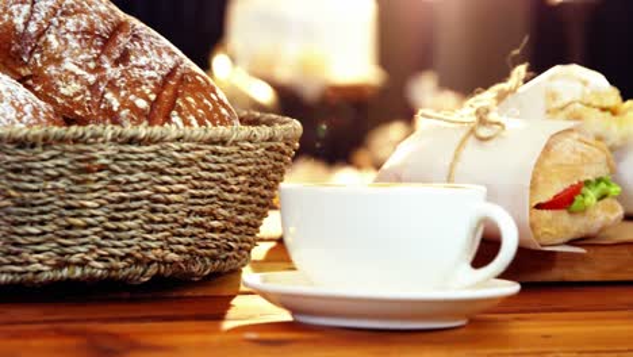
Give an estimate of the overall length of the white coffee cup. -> 0.132 metres
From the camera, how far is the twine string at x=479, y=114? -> 1.192 metres
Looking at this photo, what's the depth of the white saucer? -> 0.935 metres
